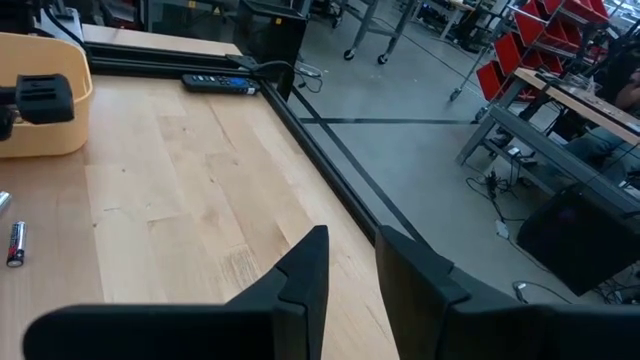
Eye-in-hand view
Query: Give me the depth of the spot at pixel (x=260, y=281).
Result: 2.6 inches
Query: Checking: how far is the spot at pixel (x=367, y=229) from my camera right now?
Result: 17.2 inches
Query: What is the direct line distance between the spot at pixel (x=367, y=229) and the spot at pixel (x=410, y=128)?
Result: 103.0 inches
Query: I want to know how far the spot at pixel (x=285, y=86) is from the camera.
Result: 27.4 inches
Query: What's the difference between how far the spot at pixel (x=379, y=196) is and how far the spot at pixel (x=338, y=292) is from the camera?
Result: 63.9 inches
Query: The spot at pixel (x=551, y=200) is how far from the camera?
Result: 79.3 inches
